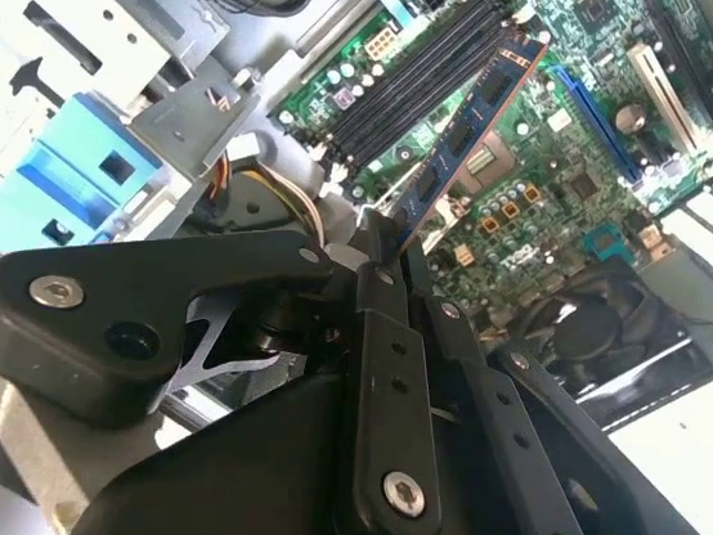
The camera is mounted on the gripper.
range to the ram at [475, 133] (cm) = 13
the spot at pixel [269, 57] vs the spot at pixel [263, 338] depth delta (cm) = 23
sensor-to-spot at pixel [55, 70] distance (cm) = 19
